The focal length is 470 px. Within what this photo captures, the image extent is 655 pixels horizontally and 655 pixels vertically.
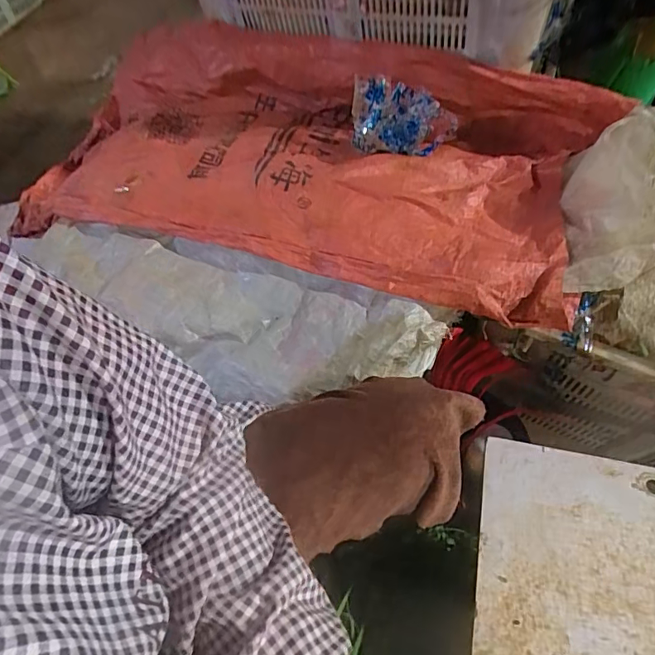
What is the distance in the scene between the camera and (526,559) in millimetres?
551

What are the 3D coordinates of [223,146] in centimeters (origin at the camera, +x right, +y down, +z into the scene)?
(-16.9, -29.3, 75.9)

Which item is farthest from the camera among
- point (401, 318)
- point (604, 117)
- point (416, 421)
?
point (604, 117)

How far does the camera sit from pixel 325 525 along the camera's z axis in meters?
0.461

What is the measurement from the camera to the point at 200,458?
356 millimetres

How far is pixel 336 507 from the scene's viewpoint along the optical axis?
0.456 meters

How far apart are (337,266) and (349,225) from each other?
0.064 metres

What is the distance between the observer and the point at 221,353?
656mm

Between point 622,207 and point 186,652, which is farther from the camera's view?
point 622,207

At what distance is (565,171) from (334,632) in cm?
72.5

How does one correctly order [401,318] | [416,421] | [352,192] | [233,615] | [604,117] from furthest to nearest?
[604,117] > [352,192] > [401,318] > [416,421] > [233,615]

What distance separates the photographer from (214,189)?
0.720m

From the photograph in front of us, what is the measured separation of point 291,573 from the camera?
1.129ft

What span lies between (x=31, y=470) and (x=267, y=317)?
0.475m

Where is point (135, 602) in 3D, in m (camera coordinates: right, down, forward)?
(-0.112, 0.161, 0.278)

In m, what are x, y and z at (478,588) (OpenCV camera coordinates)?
(0.176, 0.304, 0.542)

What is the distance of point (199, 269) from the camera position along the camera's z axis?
687mm

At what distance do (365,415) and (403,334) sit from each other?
0.595ft

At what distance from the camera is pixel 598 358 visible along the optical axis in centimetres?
65.0

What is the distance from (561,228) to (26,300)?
0.695 metres

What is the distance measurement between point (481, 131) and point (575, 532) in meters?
0.658

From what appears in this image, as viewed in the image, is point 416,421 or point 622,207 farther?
point 622,207

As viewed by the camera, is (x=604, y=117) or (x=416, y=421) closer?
(x=416, y=421)
